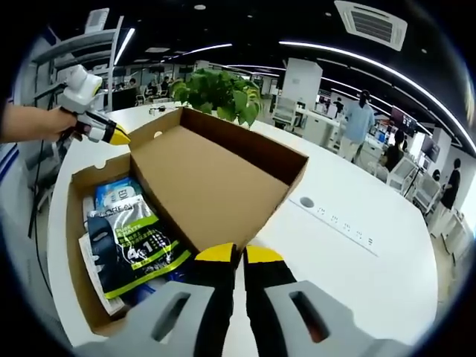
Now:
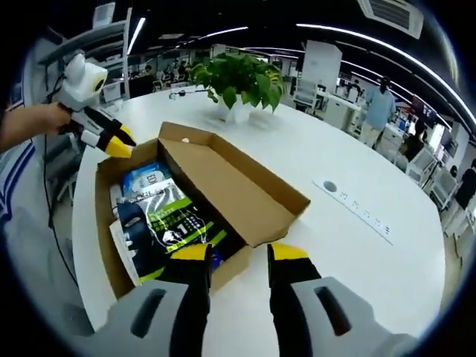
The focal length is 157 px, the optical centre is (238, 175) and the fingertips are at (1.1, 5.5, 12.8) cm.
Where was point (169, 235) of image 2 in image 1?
[134, 252]
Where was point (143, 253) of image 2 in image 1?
[108, 268]
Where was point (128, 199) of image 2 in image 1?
[98, 213]
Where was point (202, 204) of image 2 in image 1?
[167, 222]
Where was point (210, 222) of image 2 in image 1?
[176, 240]
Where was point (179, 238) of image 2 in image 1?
[144, 256]
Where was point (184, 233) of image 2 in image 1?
[149, 251]
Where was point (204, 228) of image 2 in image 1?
[169, 247]
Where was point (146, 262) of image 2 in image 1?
[110, 278]
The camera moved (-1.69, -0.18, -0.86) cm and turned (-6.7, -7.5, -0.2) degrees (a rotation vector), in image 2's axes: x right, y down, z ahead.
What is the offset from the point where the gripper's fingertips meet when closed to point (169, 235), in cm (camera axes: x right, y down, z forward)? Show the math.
Same point in image 1: (134, 252)
Lens distortion: too large to triangulate
Depth by eye ≈ 17.1 cm
Right of the camera ≈ -8.5 cm
Down from the camera ≈ 7.3 cm
Offset = (right, down, depth) − fingertips = (-8.5, 7.3, 17.1) − (1.1, 5.5, 12.8) = (-9.6, 1.8, 4.3) cm
Between the fingers? no
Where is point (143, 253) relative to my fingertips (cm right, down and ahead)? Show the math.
Same point in image 1: (108, 268)
Lens distortion: too large to triangulate
Depth by eye ≈ 14.1 cm
Right of the camera ≈ -11.1 cm
Down from the camera ≈ 9.0 cm
Offset = (right, down, depth) − fingertips = (-11.1, 9.0, 14.1) − (1.1, 5.5, 12.8) = (-12.2, 3.5, 1.3) cm
Between the fingers? no
